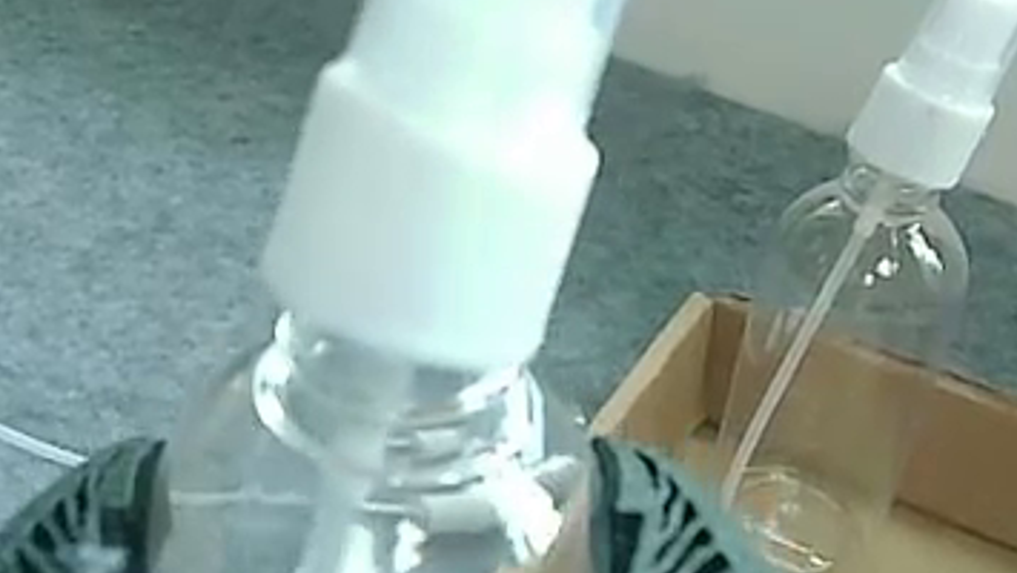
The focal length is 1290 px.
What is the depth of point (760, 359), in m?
0.29
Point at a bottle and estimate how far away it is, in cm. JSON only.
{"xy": [860, 282], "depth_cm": 26.9}
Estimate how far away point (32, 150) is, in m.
0.45
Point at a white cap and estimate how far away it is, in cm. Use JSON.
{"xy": [918, 130], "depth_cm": 24.8}
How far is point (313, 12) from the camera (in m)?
0.56
